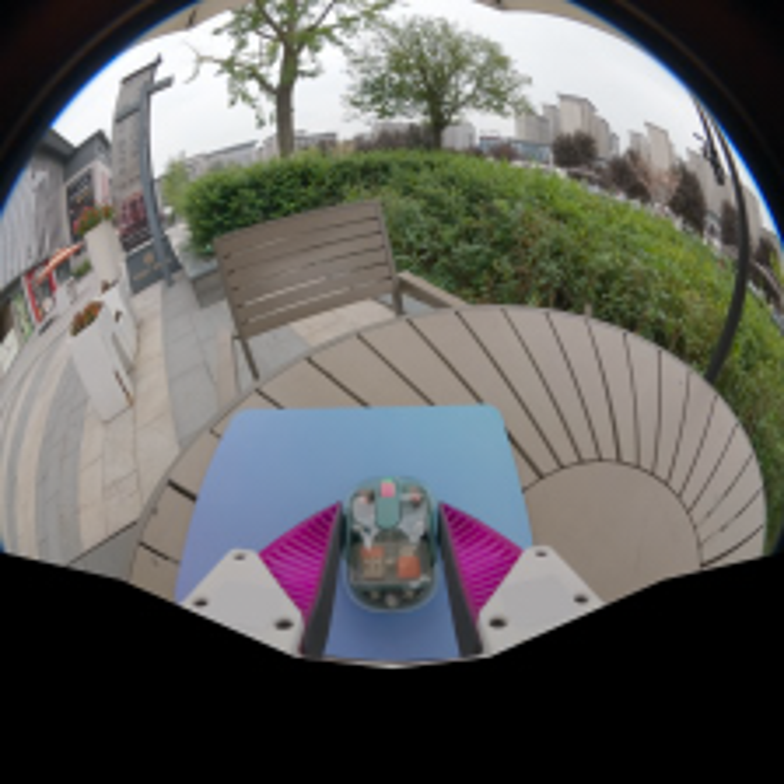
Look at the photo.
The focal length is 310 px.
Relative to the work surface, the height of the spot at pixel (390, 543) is 5.2cm.
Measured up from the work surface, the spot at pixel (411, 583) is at 4.4cm.
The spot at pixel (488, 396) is 0.0cm above the work surface.
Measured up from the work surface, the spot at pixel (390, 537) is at 5.2cm.
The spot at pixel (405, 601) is 3.4cm above the work surface.
